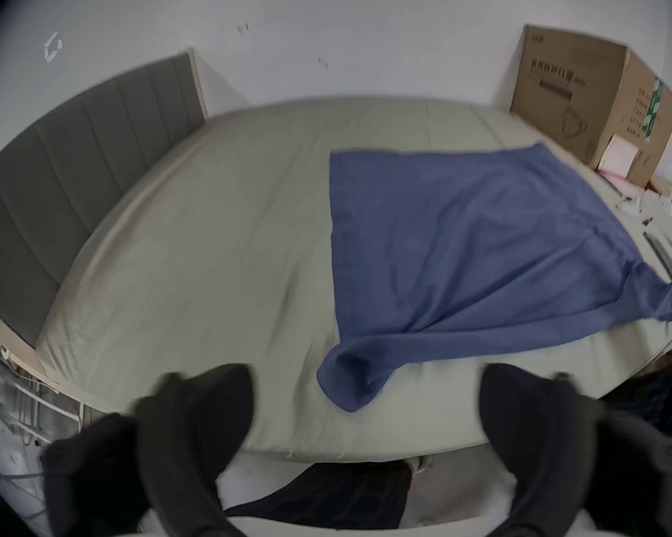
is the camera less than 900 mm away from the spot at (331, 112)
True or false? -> true
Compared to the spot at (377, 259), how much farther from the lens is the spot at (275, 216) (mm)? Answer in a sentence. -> Seen from the camera, the spot at (275, 216) lies further off than the spot at (377, 259) by about 69 mm.
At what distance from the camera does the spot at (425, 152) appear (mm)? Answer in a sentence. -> The photo places the spot at (425, 152) at a depth of 452 mm.
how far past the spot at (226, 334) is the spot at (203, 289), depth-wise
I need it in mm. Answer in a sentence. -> Along the viewing axis, the spot at (203, 289) lies beyond the spot at (226, 334) by 38 mm.
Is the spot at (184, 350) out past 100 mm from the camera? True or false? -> true
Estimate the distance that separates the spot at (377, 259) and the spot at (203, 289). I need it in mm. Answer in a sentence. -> Taking depth into account, the spot at (377, 259) and the spot at (203, 289) are 211 mm apart.
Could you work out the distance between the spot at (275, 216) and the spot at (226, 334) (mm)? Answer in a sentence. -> The spot at (275, 216) and the spot at (226, 334) sit about 181 mm from each other.
